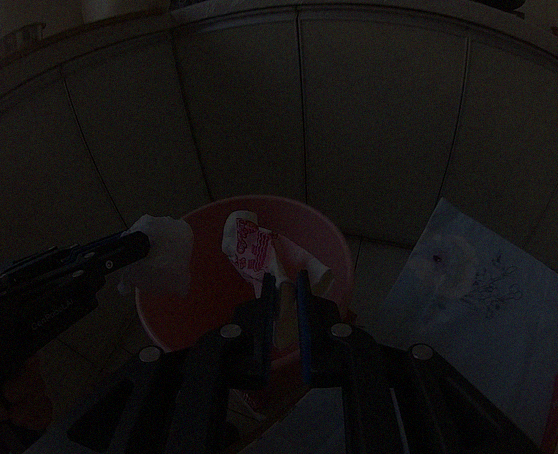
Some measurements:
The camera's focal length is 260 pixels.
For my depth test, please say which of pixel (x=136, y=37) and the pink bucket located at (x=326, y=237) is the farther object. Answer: pixel (x=136, y=37)
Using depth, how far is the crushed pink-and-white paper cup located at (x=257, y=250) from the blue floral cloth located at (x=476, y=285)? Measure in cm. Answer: 22.3
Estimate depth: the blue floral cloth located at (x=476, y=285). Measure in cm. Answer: 20.9
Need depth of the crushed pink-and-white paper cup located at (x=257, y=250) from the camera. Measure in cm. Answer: 16.1
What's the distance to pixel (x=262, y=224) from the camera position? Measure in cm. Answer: 34.8
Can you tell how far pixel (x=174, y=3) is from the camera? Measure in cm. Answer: 57.2
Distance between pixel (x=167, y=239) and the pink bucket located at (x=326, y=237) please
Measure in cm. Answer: 17.3
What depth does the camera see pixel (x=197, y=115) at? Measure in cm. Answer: 75.1
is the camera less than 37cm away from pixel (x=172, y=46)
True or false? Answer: false
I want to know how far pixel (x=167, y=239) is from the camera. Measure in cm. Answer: 17.5
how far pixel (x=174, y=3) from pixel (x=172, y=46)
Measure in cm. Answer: 19.3
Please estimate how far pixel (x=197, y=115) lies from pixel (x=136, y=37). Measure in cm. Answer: 32.9
